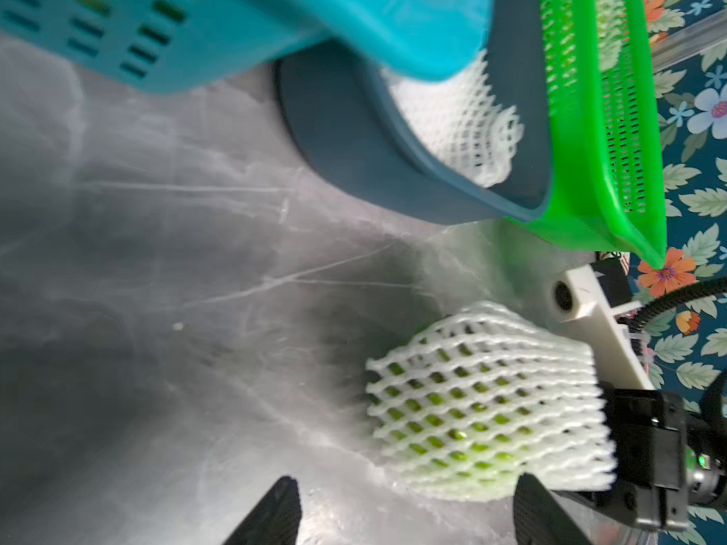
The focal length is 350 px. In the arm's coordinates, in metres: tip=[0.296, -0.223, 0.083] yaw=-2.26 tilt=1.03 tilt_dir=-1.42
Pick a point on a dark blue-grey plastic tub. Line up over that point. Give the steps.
Dark blue-grey plastic tub: at (356, 140)
Spot straight below the gripper: (284, 456)
Offset right in the image ~ -0.006 m (as if seen from straight overhead; perspective puts the point's pixel right of the landing spot)
Offset up in the image ~ 0.111 m
Image right, in the arm's axes = (cos(yaw), sin(yaw)) = (cos(-2.26), sin(-2.26)) = (-0.636, -0.772)
Image up, in the arm's axes = (-sin(yaw), cos(yaw)) = (0.772, -0.636)
Move = offset right * image right + offset up * image up = -0.006 * (-0.636, -0.772) + 0.111 * (0.772, -0.636) = (0.090, -0.066) m
New position = tip + move = (0.296, -0.223) + (0.090, -0.066) = (0.386, -0.289) m
Distance to move = sqrt(0.090**2 + (-0.066)**2) = 0.112 m
Lined up before the move (within 0.02 m)? 0.112 >= 0.02, so no
